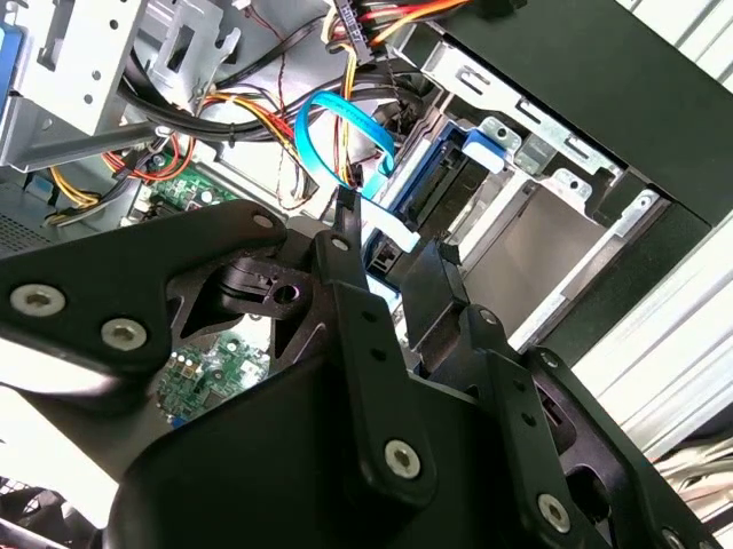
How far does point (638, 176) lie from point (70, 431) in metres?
0.18

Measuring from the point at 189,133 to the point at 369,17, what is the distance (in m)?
0.16

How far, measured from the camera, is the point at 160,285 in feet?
0.25

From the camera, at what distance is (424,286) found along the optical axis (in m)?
0.14

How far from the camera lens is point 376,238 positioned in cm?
20.1

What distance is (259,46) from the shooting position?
311mm

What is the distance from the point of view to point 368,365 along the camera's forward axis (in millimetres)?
78

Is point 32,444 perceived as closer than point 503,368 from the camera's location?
Yes

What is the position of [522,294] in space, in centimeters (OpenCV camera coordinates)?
(8.9, 1.3, 25.5)

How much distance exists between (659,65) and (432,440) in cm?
14.7

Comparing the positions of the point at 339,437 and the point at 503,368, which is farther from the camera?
the point at 503,368

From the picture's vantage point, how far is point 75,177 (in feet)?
1.16

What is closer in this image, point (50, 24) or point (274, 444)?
point (274, 444)

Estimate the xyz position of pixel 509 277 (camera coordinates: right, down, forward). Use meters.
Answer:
(0.092, 0.003, 0.289)

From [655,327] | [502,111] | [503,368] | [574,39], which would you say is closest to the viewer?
[503,368]

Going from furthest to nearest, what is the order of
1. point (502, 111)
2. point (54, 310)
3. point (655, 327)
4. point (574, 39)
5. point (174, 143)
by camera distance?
point (655, 327), point (174, 143), point (502, 111), point (574, 39), point (54, 310)

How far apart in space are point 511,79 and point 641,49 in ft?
0.14

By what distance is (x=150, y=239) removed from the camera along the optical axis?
8.4 cm

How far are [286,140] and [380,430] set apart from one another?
0.22 meters

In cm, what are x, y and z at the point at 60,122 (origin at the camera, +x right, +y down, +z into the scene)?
(-14.7, -7.2, 21.7)

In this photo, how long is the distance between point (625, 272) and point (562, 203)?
101 mm

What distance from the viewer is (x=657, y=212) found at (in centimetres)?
16.8

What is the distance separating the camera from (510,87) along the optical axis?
157 millimetres
